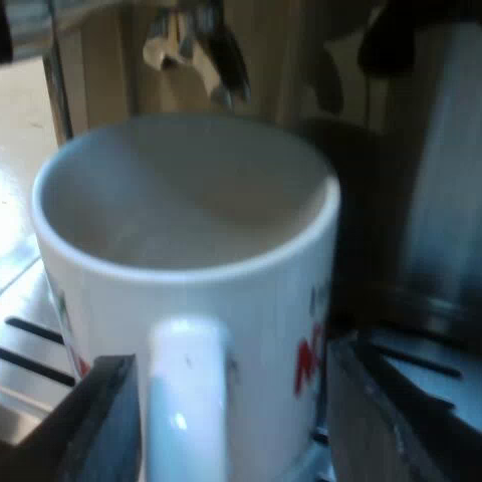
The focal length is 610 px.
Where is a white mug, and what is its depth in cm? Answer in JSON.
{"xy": [186, 226], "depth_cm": 20.9}
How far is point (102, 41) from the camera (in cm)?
25.3
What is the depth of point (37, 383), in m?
0.232
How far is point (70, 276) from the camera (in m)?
0.146
